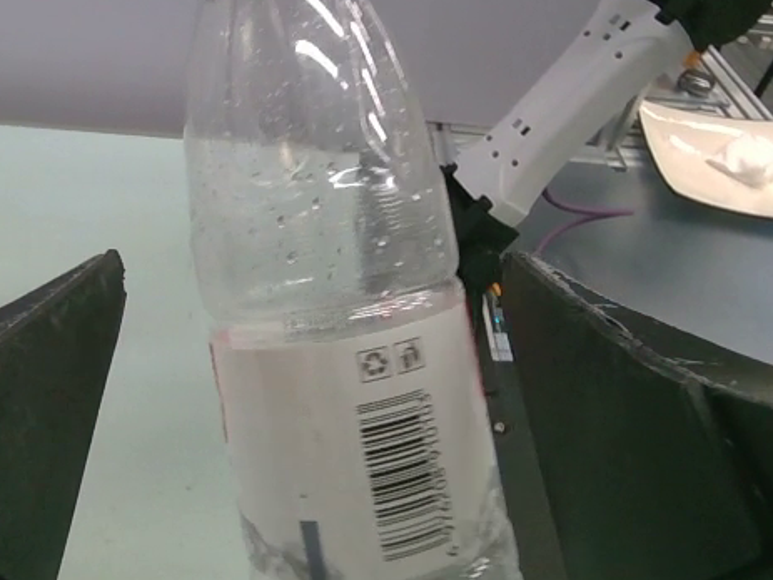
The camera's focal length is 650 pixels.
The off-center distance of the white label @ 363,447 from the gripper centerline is 1.1 cm to the right.
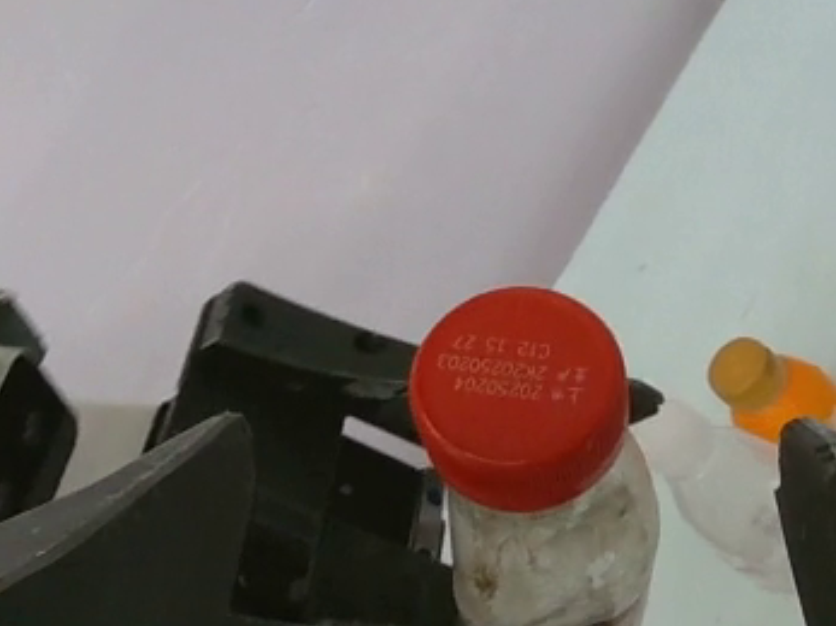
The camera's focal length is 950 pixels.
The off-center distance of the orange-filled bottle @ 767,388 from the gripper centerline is 14.2 cm to the right.
